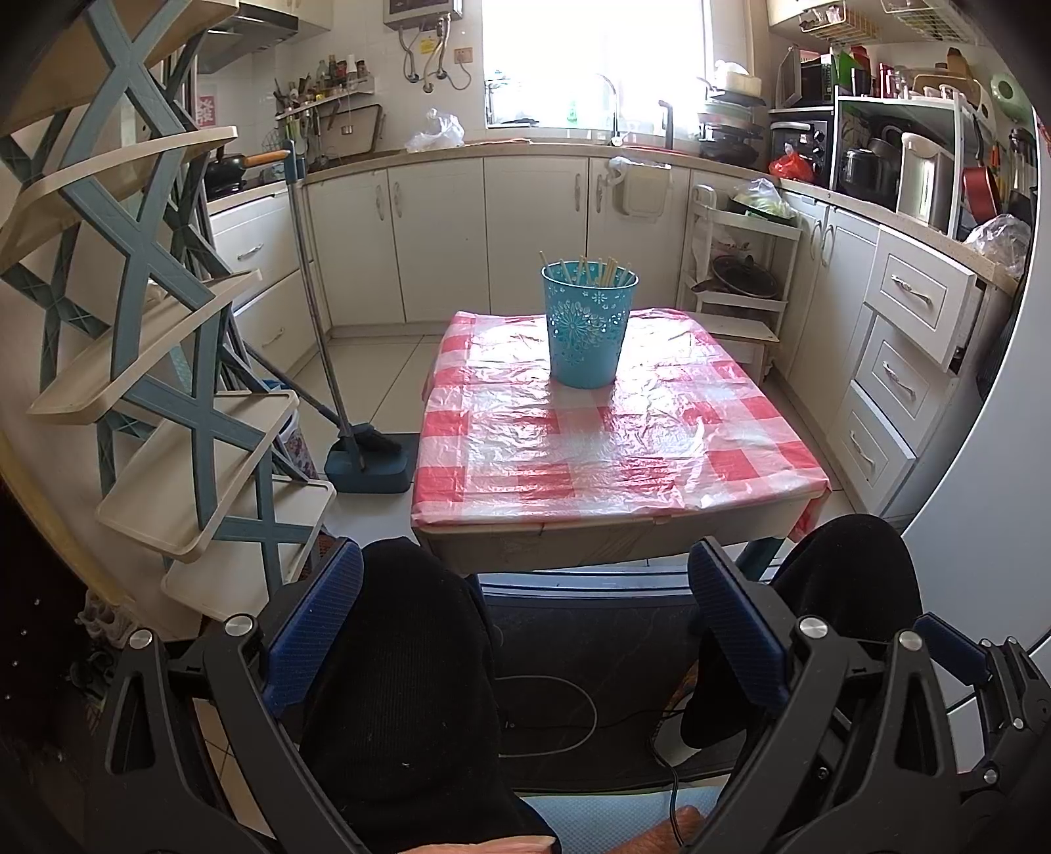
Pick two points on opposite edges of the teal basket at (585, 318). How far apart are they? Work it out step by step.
Real size ~ 10.8 cm
Edge pixels: (547, 323), (625, 331)
Size in pixels = sqrt((625 - 547)**2 + (331 - 323)**2) = 78 px
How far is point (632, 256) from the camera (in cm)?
139.5
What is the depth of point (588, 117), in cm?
150.7
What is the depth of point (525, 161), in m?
1.211
